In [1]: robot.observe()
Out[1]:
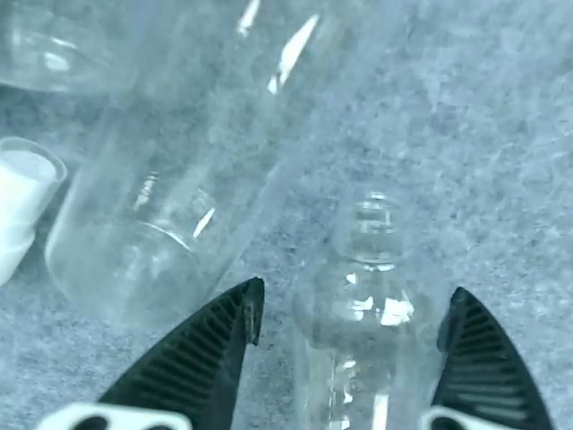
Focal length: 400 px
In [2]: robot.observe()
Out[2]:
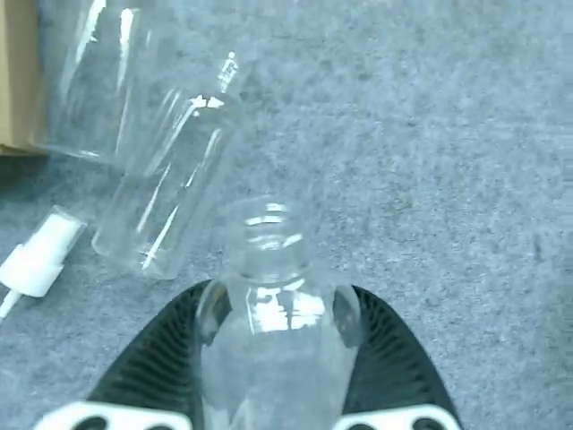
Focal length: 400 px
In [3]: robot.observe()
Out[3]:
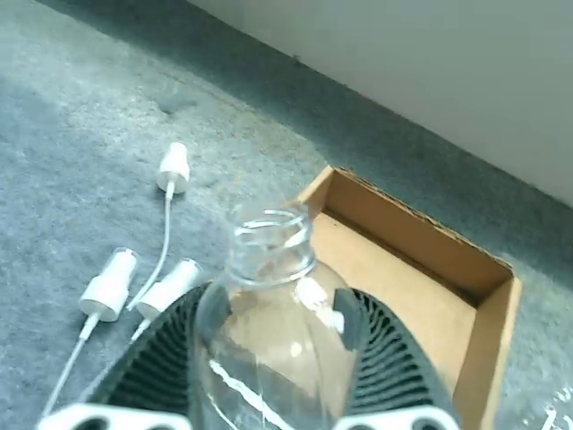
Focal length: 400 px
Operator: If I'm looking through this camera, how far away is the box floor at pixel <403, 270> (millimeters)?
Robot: About 307 mm.
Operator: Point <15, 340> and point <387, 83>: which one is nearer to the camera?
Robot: I'd say point <15, 340>.
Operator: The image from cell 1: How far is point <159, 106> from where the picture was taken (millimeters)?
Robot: That's 108 mm.
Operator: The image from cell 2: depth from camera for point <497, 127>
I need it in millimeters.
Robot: About 250 mm.
